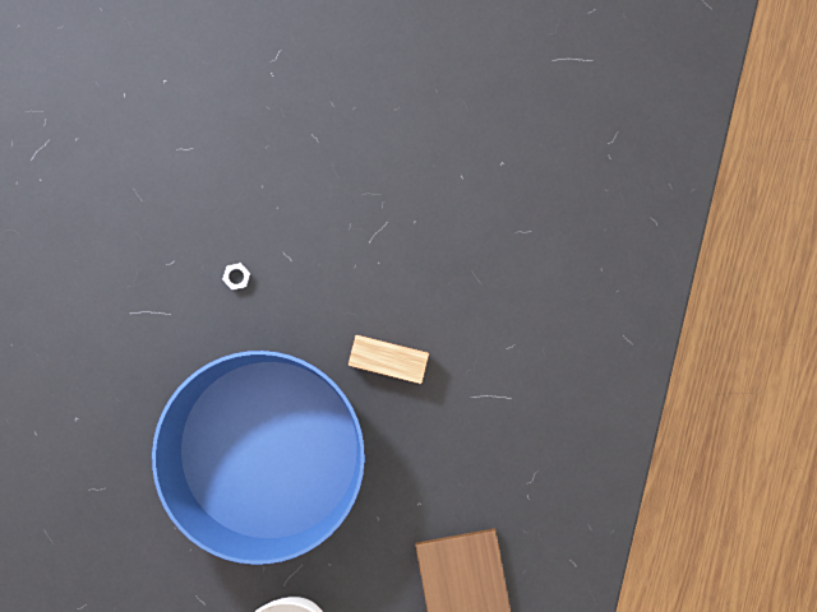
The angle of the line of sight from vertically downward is 3°.
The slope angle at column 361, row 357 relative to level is 0°.
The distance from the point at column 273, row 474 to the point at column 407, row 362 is 0.12 meters.
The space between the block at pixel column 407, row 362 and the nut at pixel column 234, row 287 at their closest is 0.08 meters.
